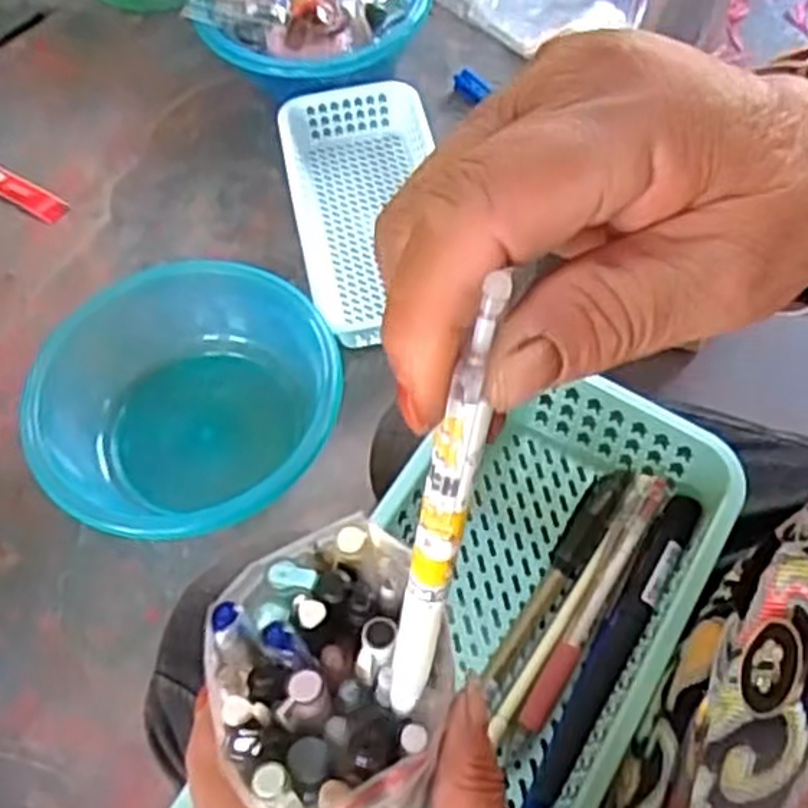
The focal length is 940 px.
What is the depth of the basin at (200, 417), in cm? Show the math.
Endpoints: (20, 397), (343, 397)
True span ~ 24.7 cm
Apparent span = 343 - 20 = 323 px
Distance from the camera = focal length * true span / apparent span = 940 * 24.7 / 323 = 71.9 cm
